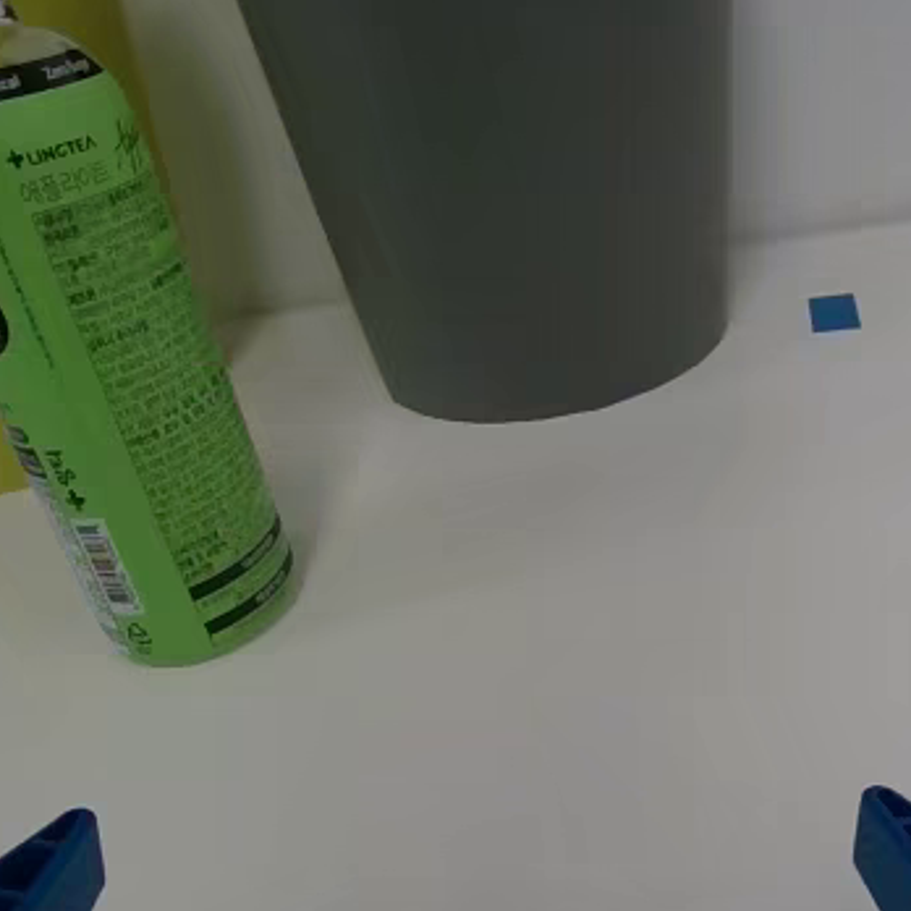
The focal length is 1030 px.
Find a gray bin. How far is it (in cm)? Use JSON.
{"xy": [490, 9], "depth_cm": 32.0}
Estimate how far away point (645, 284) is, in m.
0.382
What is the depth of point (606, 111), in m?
0.344
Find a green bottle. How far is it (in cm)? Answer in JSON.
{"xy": [32, 195], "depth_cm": 23.8}
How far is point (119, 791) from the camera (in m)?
0.271
